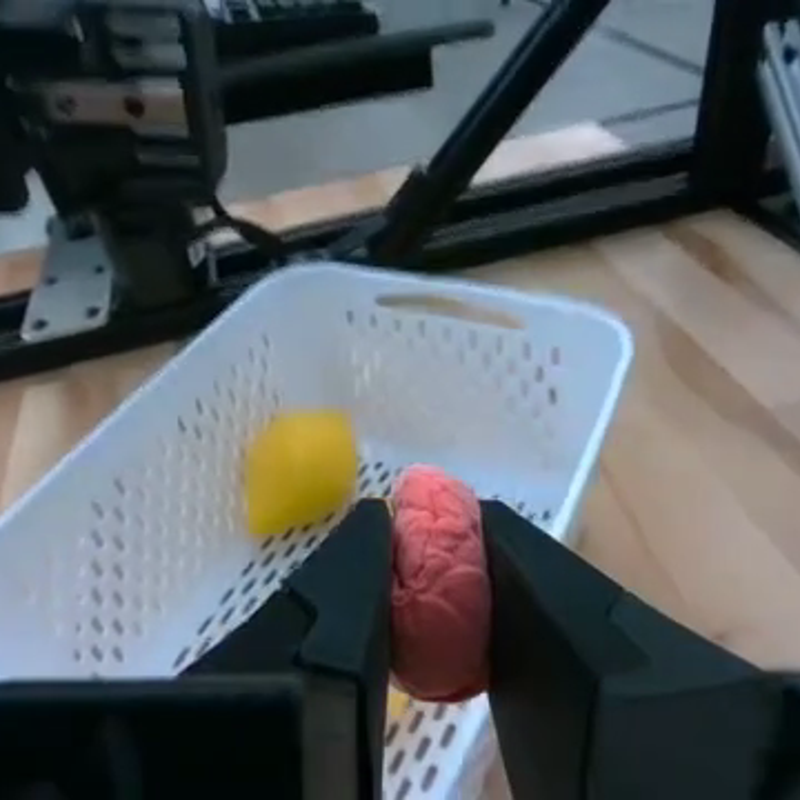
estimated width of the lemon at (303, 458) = 4.4 cm
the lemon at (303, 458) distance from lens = 28.2 cm
